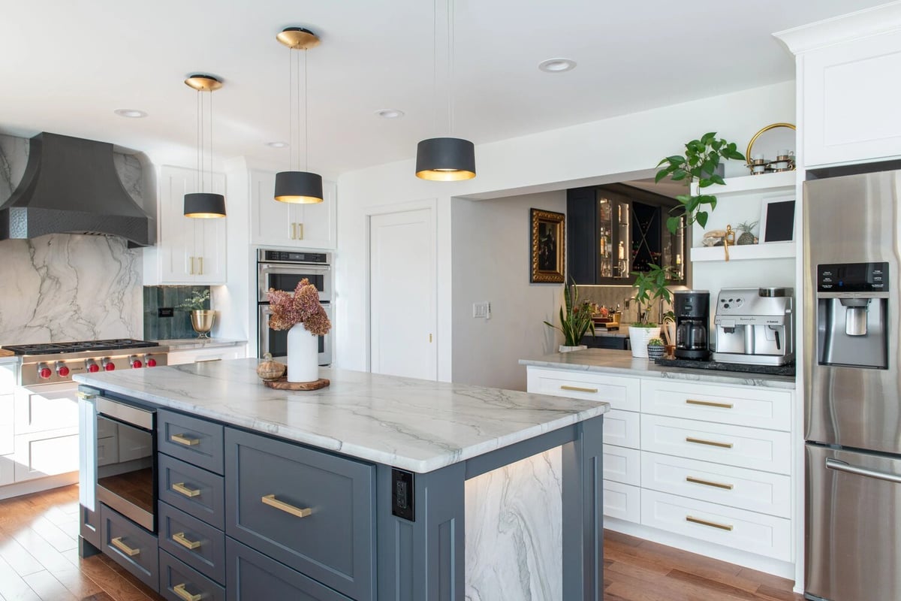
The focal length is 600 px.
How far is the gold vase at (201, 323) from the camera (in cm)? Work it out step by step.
Edges: (203, 309), (203, 338)
Real size: about 24.8 cm
Size in the image = 338 - 309 = 29 px
Depth = focal length * real size / size in the image = 600 * 24.8 / 29 = 513.1 cm
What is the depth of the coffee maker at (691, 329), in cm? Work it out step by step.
Edges: (691, 290), (691, 359)
Real size: about 37.4 cm
Size in the image = 359 - 290 = 69 px
Depth = focal length * real size / size in the image = 600 * 37.4 / 69 = 325.2 cm
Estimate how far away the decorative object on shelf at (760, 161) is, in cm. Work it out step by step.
Edges: (772, 123), (772, 172)
Real size: about 25.8 cm
Size in the image = 172 - 123 = 49 px
Depth = focal length * real size / size in the image = 600 * 25.8 / 49 = 315.9 cm
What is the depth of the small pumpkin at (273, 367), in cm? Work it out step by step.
Edges: (256, 367), (286, 367)
Real size: about 13.2 cm
Size in the image = 286 - 256 = 30 px
Depth = focal length * real size / size in the image = 600 * 13.2 / 30 = 264.0 cm
